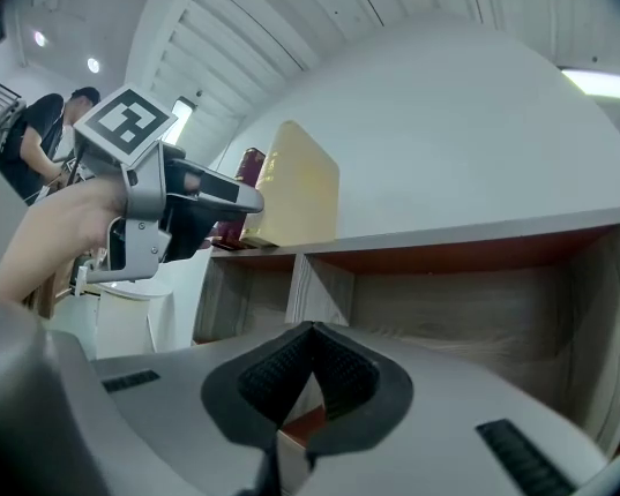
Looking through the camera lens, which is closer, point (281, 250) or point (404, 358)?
point (404, 358)

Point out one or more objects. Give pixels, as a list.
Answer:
- person [49, 141]

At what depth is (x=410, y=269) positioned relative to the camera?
204 millimetres

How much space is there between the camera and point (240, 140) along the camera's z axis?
1193 millimetres

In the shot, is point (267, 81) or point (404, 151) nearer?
point (404, 151)

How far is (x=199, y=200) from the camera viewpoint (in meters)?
0.14

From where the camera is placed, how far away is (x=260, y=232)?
0.21 metres

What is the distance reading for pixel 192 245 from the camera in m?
0.17

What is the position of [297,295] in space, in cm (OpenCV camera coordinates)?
(-1.4, 5.2, 18.9)

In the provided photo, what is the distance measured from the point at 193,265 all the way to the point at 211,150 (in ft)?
6.21

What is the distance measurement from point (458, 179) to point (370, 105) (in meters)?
0.37

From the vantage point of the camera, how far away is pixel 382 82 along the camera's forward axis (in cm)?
40.0

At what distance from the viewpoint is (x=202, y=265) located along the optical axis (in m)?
0.82

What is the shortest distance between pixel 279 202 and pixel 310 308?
0.470ft

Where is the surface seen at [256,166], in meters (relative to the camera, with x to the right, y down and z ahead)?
(-0.114, -0.170, 0.338)

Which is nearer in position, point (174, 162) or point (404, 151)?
point (174, 162)

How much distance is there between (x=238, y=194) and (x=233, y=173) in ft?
3.18

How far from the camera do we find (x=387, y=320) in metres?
0.24
